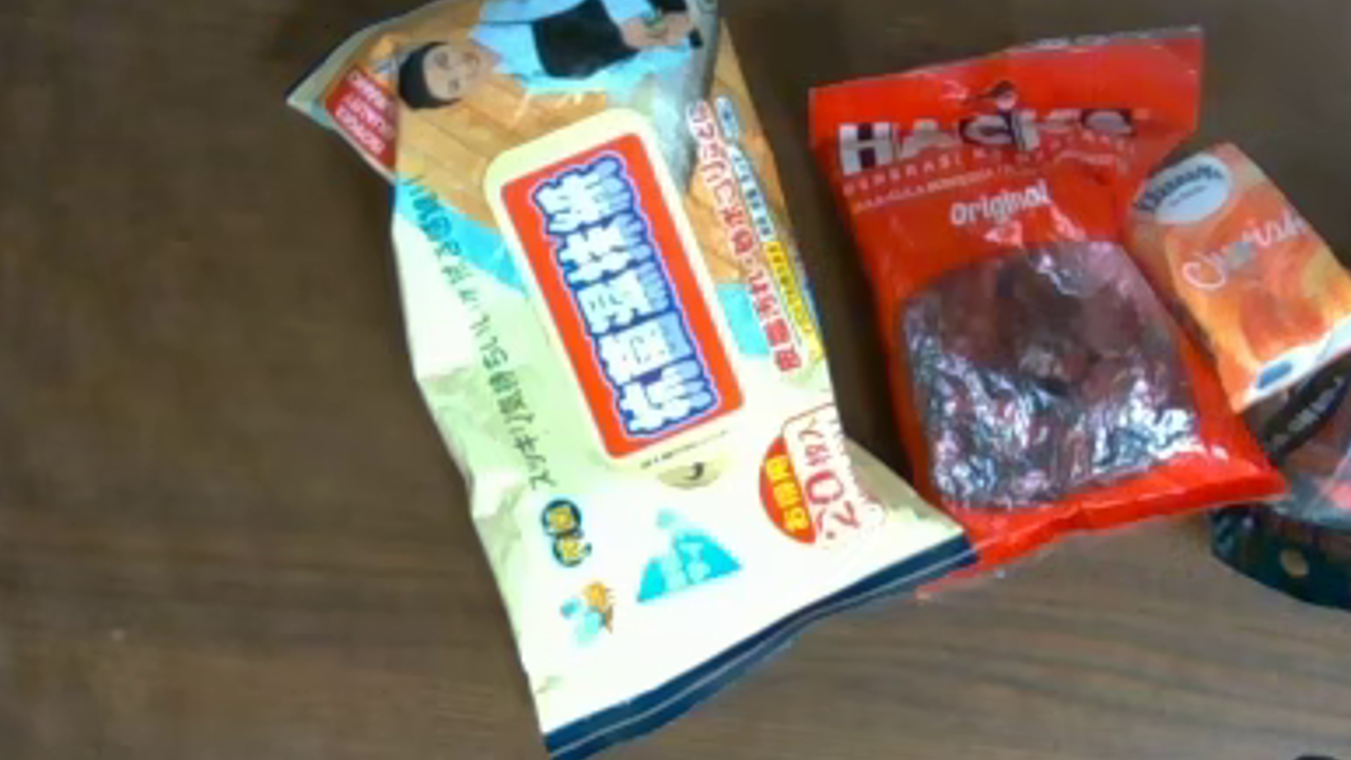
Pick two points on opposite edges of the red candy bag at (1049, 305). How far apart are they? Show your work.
Physical size ≈ 14.1 cm
Opposite edges: (999, 52), (1094, 526)
Apparent size = √((1094 - 999)² + (526 - 52)²) = 483 px
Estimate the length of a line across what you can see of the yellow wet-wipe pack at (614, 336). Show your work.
Physical size ≈ 11.4 cm
Opposite edges: (431, 412), (800, 260)
Apparent size = √((800 - 431)² + (412 - 260)²) = 399 px
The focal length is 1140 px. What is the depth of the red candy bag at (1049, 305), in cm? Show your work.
Depth = focal length · physical size / apparent size = 1140 · 14.1 / 483 = 33.3 cm
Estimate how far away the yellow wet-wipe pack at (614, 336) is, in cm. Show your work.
Depth = focal length · physical size / apparent size = 1140 · 11.4 / 399 = 32.6 cm
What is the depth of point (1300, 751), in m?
0.369
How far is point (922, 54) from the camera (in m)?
0.374
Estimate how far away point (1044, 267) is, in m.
0.328
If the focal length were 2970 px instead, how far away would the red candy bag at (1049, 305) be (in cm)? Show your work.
Depth = focal length · physical size / apparent size = 2970 · 14.1 / 483 = 86.7 cm
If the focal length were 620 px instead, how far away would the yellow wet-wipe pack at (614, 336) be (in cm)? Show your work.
Depth = focal length · physical size / apparent size = 620 · 11.4 / 399 = 17.7 cm
